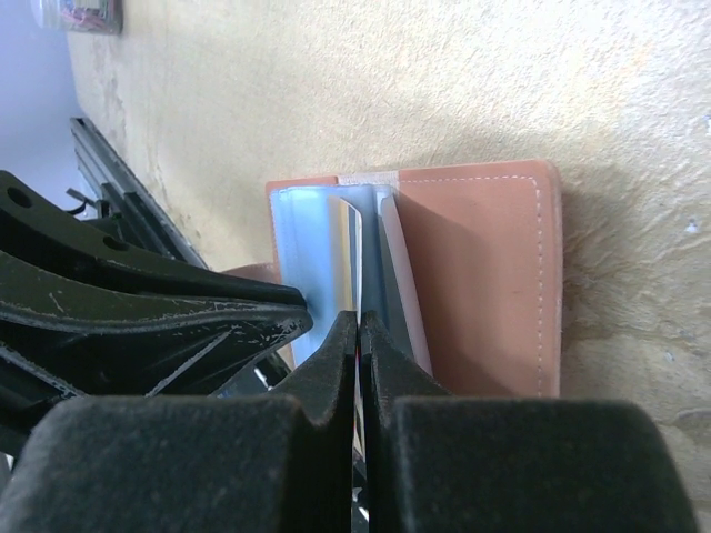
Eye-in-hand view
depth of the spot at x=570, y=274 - 11.0 cm
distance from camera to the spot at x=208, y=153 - 27.5 cm
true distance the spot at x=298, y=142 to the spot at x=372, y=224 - 6.5 cm
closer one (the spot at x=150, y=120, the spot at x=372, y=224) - the spot at x=372, y=224
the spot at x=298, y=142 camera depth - 19.3 cm
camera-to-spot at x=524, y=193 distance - 11.0 cm
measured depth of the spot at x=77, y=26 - 34.3 cm
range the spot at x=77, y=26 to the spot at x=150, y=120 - 9.0 cm
